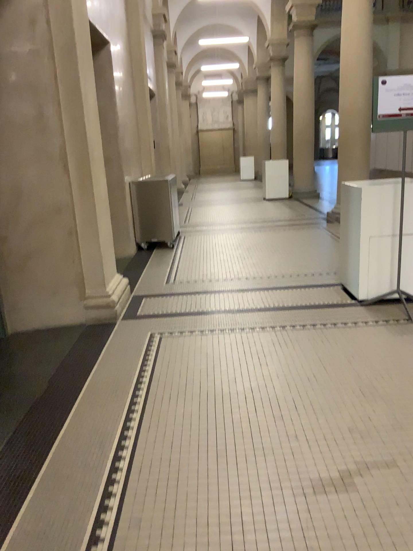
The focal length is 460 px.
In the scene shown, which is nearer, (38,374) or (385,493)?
(385,493)

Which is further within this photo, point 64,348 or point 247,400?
point 64,348

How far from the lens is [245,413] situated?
246cm

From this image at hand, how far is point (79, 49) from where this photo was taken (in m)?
3.51

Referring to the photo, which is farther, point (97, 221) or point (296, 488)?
point (97, 221)

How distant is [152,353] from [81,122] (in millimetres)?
1890

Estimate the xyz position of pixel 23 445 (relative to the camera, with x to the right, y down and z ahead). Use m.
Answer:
(-0.92, 0.86, 2.31)

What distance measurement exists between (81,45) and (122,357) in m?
2.38

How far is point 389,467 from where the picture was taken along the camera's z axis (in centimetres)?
200

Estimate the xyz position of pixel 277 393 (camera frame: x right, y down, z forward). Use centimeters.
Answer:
(40, 69, 264)

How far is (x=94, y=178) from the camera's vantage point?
3832 mm

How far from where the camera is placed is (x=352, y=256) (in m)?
4.09

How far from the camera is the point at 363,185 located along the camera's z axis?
12.5 ft

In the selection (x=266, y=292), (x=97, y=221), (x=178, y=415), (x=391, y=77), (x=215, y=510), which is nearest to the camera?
(x=215, y=510)

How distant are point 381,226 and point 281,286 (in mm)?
1172

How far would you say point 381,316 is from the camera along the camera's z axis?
3.72m

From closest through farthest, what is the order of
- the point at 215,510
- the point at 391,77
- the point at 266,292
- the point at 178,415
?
the point at 215,510
the point at 178,415
the point at 391,77
the point at 266,292

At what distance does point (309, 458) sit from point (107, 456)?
94 centimetres

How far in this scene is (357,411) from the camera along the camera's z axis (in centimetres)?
242

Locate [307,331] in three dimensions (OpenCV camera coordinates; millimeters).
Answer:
(767, 440, 3518)

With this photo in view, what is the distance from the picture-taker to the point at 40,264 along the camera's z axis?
3729 mm

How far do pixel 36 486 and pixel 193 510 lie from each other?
71 cm

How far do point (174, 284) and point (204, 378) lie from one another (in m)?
2.11
